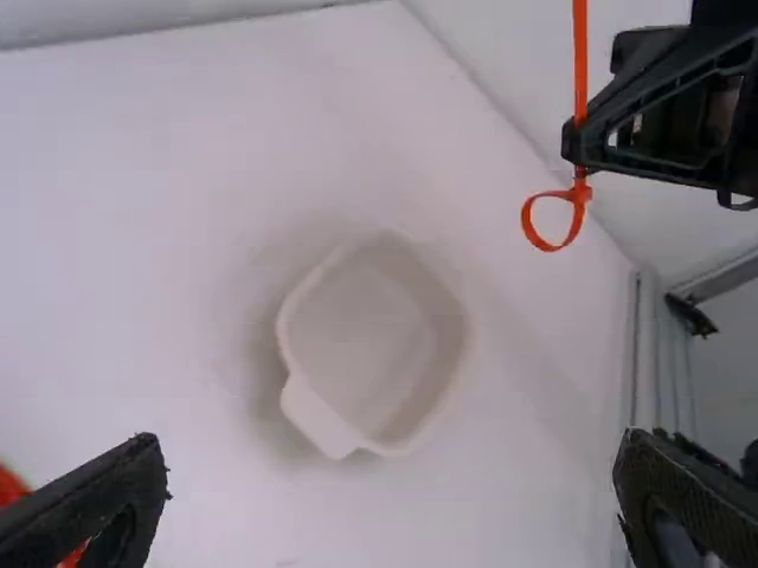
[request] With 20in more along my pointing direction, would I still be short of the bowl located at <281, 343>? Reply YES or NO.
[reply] NO.
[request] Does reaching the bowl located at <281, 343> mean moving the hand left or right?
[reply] left
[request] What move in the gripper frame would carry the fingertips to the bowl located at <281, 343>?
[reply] Left by 2.8in; down by 3.6in; forward by 7.2in.
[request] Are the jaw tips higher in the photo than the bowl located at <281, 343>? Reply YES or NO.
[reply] NO.
